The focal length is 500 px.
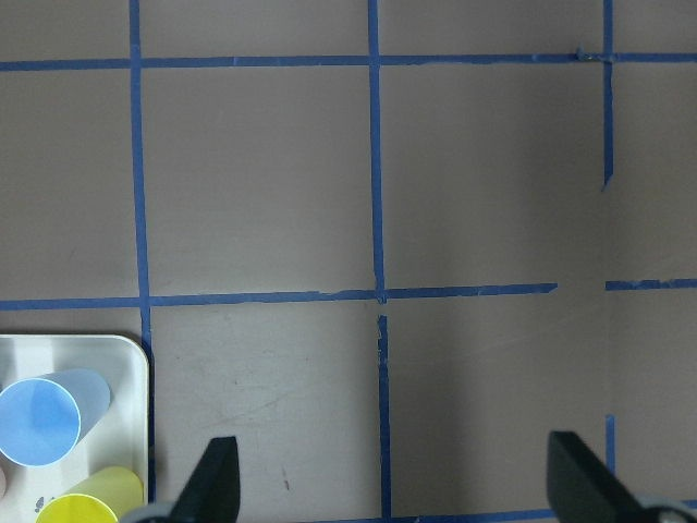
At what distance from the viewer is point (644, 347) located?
53.7cm

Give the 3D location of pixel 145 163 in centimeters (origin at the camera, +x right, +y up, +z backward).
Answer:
(-20.8, 10.0, -50.8)

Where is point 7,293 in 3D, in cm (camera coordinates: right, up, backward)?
(-34.5, -3.0, -50.4)

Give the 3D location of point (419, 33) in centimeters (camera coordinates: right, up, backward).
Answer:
(7.0, 23.6, -51.8)

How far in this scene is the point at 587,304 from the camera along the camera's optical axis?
0.533m

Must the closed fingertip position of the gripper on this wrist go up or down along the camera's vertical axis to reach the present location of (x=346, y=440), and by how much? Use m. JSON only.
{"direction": "down", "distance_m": 0.126}

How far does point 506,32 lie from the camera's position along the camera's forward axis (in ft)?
1.712

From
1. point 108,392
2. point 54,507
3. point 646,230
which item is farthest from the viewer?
point 646,230

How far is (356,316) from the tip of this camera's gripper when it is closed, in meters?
0.361

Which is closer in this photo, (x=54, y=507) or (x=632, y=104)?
(x=54, y=507)

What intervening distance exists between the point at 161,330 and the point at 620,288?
47.9cm

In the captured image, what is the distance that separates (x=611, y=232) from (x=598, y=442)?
0.734 feet

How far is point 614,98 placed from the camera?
52.9cm

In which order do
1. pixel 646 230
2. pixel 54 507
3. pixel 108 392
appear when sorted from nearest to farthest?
1. pixel 54 507
2. pixel 108 392
3. pixel 646 230

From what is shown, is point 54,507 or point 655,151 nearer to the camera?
point 54,507

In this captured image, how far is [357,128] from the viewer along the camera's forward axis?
1.697 ft

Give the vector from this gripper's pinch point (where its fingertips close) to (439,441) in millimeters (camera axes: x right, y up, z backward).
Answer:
(79, -129, -368)

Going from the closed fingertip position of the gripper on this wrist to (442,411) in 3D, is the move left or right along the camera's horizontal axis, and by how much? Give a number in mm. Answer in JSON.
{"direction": "right", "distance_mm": 83}

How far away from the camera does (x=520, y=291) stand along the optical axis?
0.529m

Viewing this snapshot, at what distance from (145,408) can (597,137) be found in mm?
542

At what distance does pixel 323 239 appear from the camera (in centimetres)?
51.8

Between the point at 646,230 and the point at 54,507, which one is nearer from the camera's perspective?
the point at 54,507

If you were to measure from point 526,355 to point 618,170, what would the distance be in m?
0.218

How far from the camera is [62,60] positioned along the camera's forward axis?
19.78 inches

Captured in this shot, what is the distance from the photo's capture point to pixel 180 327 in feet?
1.684

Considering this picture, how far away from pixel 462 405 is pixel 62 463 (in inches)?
16.18

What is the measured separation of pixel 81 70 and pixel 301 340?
35.0 cm
